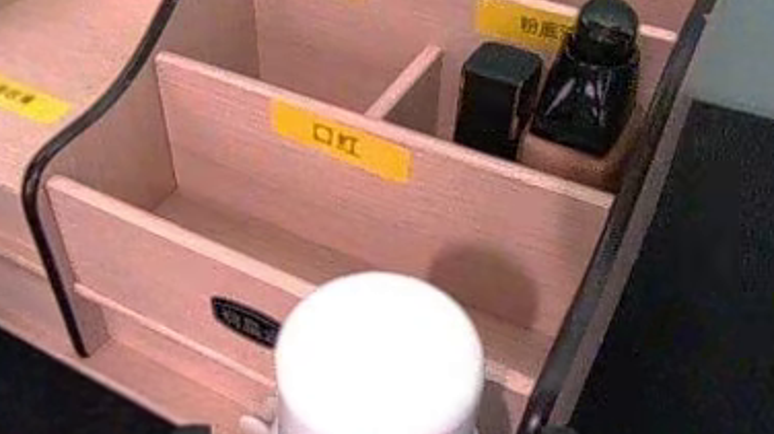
How much length does the small dark bottle seen at [583, 110] have? Measure in inches. Tell me briefly. It's about 1.7 inches long.
Would the small dark bottle seen at [583, 110] make it through a 2 inches-wide passage? yes
Tell me the distance between the camera and the small dark bottle seen at [583, 110]. Measure in inches. Tell me briefly. 9.0 inches or so.
